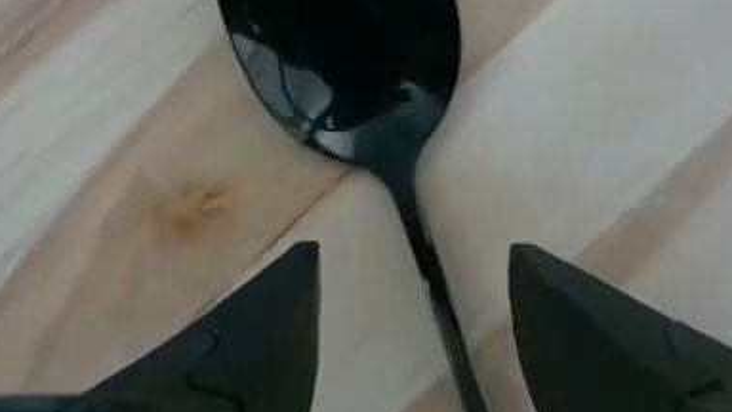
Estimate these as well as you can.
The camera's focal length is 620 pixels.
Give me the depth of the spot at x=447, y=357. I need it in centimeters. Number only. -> 14.1
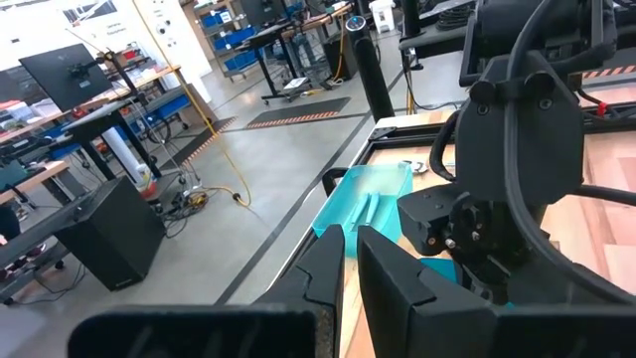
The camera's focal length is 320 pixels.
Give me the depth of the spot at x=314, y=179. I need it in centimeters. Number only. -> 255.5
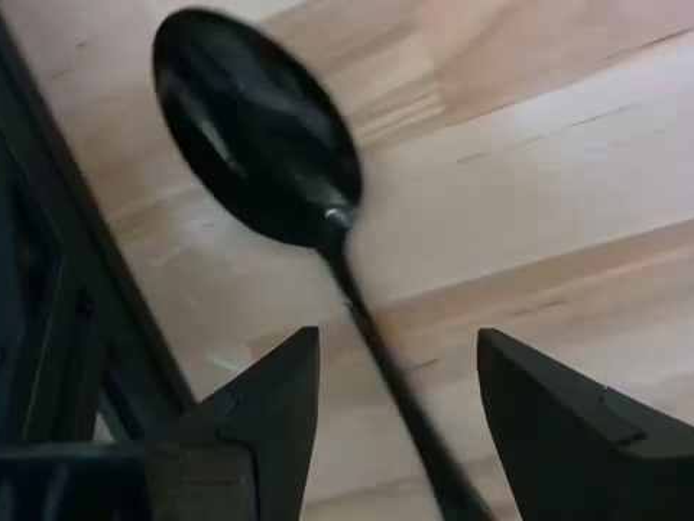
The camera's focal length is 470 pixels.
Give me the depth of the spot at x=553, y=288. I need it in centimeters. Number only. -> 13.8
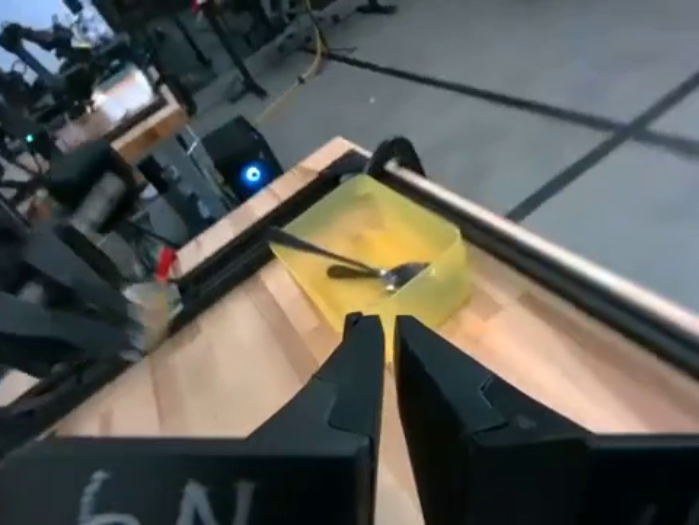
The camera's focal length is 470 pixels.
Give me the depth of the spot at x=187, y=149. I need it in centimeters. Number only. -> 155.0
